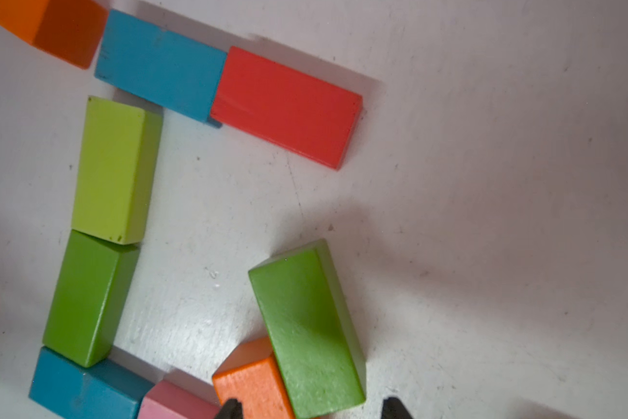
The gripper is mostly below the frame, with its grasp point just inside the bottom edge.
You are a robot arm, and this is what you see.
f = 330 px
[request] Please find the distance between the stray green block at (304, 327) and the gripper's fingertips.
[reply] about 36 mm
